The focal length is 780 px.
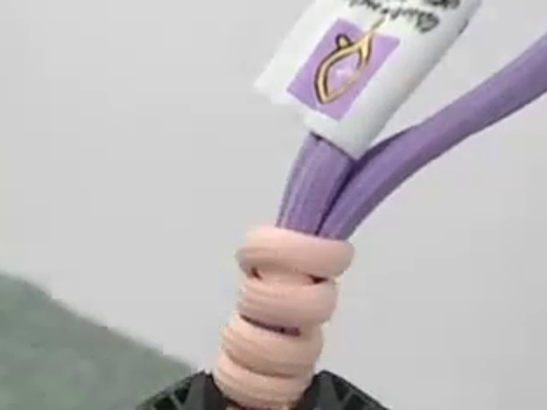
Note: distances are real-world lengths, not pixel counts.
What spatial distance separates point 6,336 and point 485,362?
1.053 feet

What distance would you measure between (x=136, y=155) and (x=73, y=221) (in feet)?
0.244

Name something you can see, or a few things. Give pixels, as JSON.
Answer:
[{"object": "pink coil", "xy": [270, 322]}]

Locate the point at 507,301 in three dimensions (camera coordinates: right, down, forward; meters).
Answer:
(0.149, 0.061, 0.486)

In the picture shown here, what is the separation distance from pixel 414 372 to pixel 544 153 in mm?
168

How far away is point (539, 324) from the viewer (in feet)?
1.583

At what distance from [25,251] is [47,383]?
135mm

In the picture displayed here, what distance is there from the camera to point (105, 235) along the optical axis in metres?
0.579

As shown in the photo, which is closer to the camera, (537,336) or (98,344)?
(537,336)

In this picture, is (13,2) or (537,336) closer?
(537,336)

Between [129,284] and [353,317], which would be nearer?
[353,317]

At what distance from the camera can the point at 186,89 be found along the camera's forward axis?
0.535 meters

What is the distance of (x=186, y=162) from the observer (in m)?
0.545

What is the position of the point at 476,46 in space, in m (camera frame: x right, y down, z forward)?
(0.120, -0.094, 0.463)

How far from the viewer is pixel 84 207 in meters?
0.580

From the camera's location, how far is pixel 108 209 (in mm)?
573

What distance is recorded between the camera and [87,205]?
0.579 meters

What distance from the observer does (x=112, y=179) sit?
568 mm
